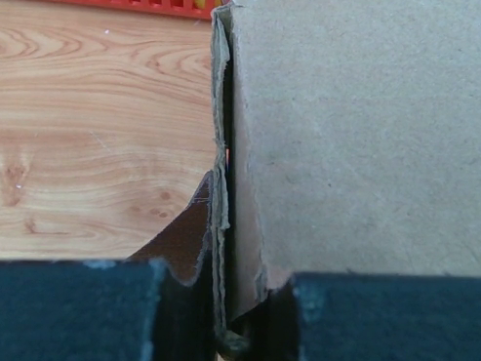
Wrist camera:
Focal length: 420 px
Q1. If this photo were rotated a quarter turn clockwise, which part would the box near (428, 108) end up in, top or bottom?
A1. bottom

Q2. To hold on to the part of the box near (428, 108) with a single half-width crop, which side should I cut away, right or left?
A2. left

